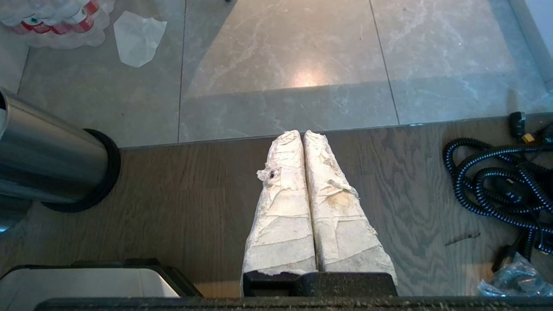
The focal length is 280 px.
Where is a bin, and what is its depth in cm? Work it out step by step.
Location: (47, 159)
Opposite edges: (29, 199), (64, 121)
Size in pixels = √((64 - 29)² + (199 - 121)²) = 85 px
Physical size ≈ 18.3 cm
Distance from the camera = focal length · physical size / size in pixels = 280 · 18.3 / 85 = 60.3 cm
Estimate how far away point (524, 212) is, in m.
0.654
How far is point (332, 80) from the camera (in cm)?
81.5
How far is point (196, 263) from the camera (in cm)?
67.7
